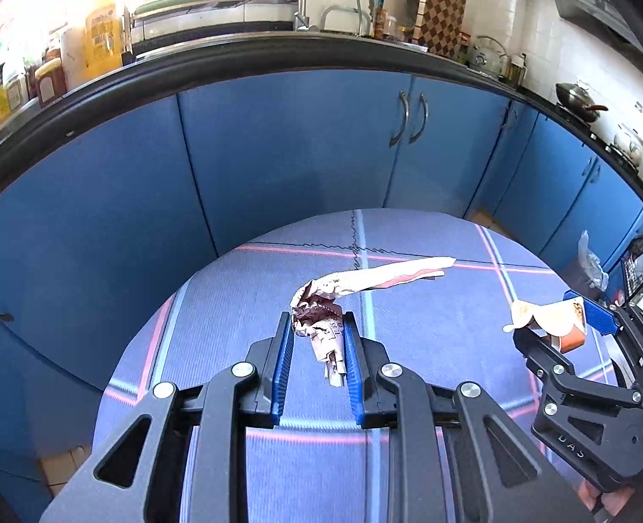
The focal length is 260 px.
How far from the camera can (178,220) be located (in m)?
0.28

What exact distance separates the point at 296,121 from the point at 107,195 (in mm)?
237

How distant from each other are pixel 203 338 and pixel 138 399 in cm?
7.6

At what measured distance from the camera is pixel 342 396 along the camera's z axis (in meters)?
0.16

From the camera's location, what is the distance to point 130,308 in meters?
0.30

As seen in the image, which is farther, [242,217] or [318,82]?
[242,217]

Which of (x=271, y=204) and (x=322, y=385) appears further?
(x=271, y=204)

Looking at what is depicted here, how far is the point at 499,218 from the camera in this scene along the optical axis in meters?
1.28

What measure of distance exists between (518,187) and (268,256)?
147.3cm

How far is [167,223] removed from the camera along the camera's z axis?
268 mm

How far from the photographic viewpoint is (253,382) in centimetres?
7.5

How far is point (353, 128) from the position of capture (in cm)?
35.5

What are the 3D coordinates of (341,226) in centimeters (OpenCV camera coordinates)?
(2.1, -3.7, 27.0)

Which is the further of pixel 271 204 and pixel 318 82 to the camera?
pixel 271 204

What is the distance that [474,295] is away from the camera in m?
0.23

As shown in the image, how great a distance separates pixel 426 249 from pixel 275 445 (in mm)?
229

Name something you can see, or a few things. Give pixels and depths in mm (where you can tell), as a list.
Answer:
- crumpled paper [324,335]: 112 mm
- counter [275,485]

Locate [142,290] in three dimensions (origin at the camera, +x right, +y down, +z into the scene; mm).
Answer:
(-248, 40, 297)
